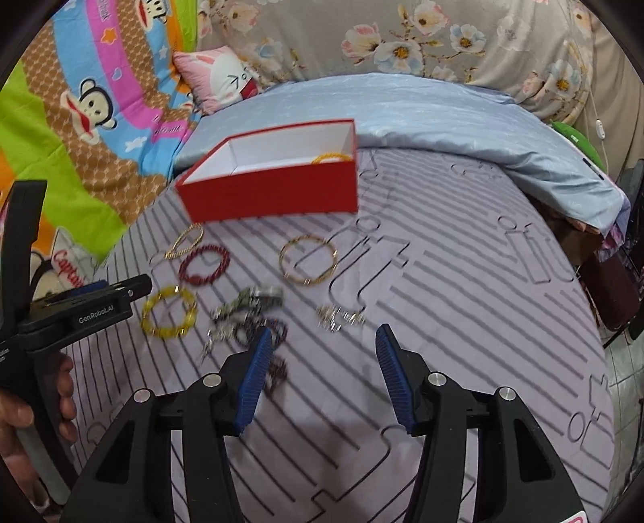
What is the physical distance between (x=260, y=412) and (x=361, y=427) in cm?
7.0

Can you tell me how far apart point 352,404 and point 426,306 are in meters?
0.097

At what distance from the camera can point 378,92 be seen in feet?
2.204

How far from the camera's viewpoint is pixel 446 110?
0.511 m

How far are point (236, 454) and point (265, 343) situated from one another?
0.333 ft

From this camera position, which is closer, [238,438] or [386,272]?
[238,438]

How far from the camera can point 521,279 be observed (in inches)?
7.35

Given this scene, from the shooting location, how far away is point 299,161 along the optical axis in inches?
15.66

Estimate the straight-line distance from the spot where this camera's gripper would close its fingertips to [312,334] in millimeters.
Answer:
61

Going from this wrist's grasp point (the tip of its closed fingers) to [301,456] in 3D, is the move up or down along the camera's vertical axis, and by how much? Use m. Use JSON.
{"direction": "down", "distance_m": 0.083}

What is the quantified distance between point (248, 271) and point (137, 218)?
0.312m

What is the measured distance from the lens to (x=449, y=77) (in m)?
0.775

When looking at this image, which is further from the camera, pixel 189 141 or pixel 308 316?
pixel 189 141

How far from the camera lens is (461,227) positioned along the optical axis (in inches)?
9.55

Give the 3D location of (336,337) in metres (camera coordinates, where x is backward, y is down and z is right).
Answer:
(-0.184, 0.051, 0.010)

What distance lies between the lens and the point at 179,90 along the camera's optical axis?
2.142ft

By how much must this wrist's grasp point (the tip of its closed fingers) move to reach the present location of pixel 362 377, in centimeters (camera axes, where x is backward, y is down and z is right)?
(-3.1, 3.8, 2.6)

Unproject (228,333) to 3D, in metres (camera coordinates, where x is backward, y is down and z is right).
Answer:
(-0.196, 0.053, -0.080)

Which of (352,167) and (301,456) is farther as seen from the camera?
(352,167)

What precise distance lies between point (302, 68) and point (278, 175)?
104.8 cm

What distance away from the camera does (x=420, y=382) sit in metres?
0.076

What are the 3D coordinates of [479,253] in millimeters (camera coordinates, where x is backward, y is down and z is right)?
(-215, -17, 156)

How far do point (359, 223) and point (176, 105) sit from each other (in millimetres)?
846

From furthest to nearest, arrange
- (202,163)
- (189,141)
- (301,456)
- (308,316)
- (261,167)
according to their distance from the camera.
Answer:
(189,141)
(261,167)
(202,163)
(308,316)
(301,456)

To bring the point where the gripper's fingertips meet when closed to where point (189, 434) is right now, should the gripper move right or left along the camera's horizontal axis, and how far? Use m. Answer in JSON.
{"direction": "left", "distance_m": 0.037}

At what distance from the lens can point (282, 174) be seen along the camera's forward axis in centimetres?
24.8

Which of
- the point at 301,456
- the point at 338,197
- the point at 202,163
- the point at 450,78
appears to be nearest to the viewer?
the point at 301,456
